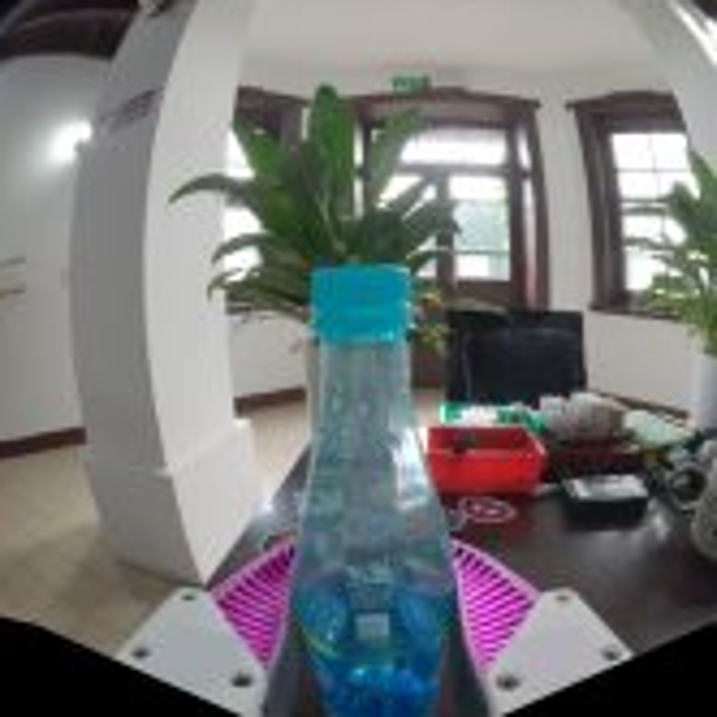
1. which is nearer, the red tray located at (485, 460) or the white pillar located at (161, 256)
The red tray
2. Looking at this photo, what's the depth of the black monitor located at (529, 356)?
About 92.0 cm
3. Can you estimate how far pixel (97, 507) is from the red tray located at (485, 460)?
About 153.4 cm
4. Identify the one closer to the camera: the dark table located at (602, 580) or pixel (97, 507).
The dark table located at (602, 580)
5. From where the camera is, is pixel (572, 239) the more distant one compared to pixel (97, 395)? (Y/N)
Y
